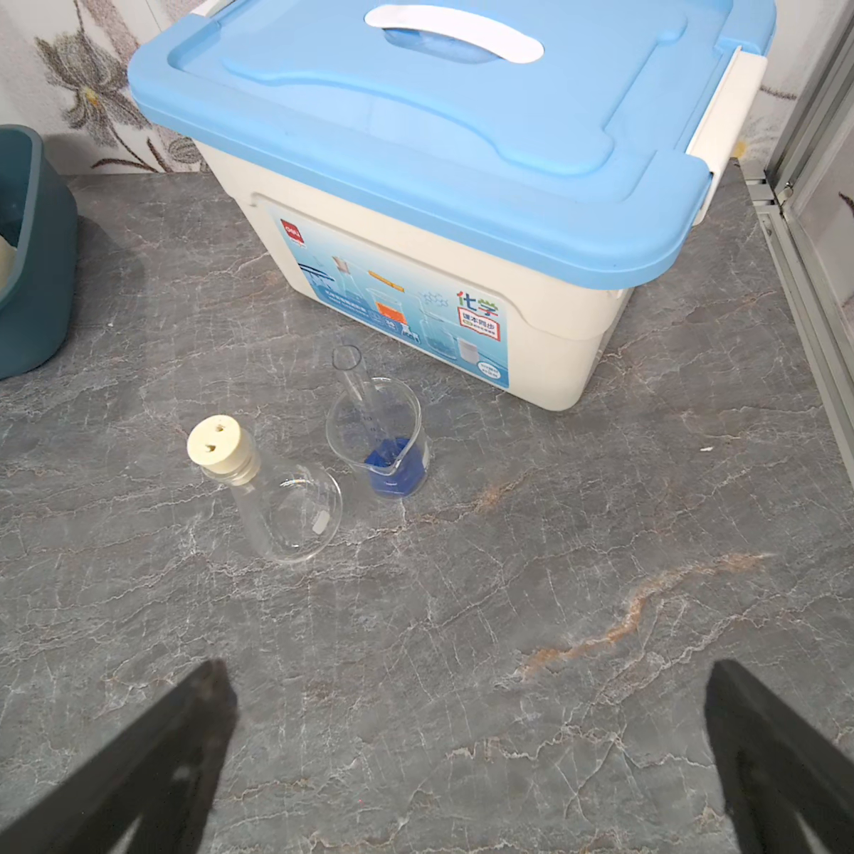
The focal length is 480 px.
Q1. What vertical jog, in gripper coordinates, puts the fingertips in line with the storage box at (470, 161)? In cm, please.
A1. 8.6 up

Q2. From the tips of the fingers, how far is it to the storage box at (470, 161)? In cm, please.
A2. 21.0

